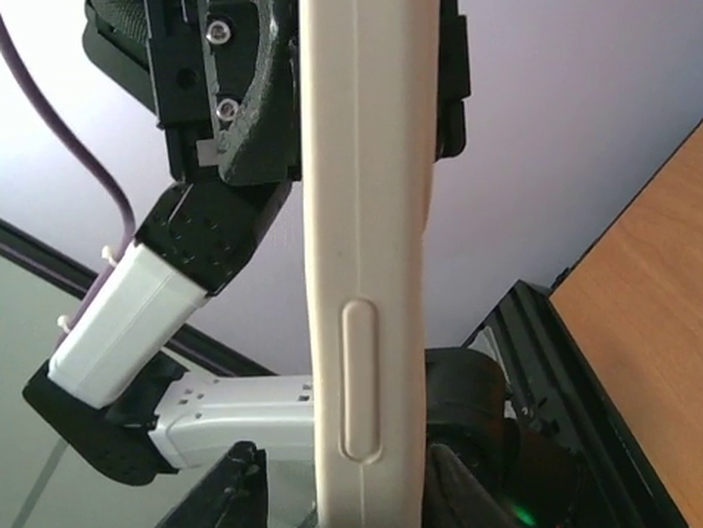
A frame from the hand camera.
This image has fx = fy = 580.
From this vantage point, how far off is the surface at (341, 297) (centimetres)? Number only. 6.3
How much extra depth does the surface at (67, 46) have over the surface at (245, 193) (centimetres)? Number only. 33.2
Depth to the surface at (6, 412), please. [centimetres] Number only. 83.6
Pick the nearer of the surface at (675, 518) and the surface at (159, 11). surface at (159, 11)
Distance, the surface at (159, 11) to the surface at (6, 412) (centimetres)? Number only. 85.0
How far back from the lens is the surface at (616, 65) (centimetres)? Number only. 59.4
